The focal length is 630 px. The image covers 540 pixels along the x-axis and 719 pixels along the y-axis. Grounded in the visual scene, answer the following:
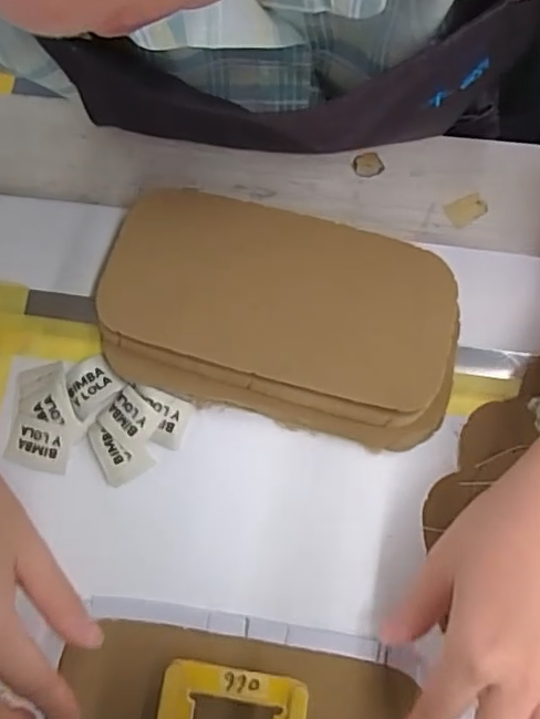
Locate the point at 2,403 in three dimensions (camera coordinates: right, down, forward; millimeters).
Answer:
(-156, 25, 375)

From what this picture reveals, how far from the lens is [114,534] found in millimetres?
359

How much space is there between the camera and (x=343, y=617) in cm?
33.8

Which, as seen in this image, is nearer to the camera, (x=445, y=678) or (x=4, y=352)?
(x=445, y=678)

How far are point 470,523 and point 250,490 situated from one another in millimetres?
121

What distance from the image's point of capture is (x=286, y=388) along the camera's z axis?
339 mm

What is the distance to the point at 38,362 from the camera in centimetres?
37.9

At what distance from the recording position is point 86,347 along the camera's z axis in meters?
0.378

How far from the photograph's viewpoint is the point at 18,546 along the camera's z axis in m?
0.306

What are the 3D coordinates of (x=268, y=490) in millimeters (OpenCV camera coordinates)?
(-1, 72, 356)

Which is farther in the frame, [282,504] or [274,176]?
[274,176]

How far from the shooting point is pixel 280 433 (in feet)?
1.187

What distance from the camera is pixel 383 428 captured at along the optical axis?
13.57 inches

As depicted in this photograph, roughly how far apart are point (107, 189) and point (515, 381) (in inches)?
11.24

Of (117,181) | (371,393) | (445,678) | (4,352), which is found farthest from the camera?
(117,181)

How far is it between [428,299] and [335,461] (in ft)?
0.342

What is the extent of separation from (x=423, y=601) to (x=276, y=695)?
86 mm

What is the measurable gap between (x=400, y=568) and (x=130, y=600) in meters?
0.146

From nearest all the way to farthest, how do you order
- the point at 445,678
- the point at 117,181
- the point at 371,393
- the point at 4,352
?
the point at 445,678, the point at 371,393, the point at 4,352, the point at 117,181

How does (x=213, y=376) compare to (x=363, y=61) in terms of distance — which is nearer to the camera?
(x=363, y=61)

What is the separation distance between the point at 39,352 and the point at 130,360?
6.0 cm

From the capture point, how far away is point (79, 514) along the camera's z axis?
36.1 centimetres

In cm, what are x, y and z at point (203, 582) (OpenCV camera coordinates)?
(-3.6, 11.9, 34.8)
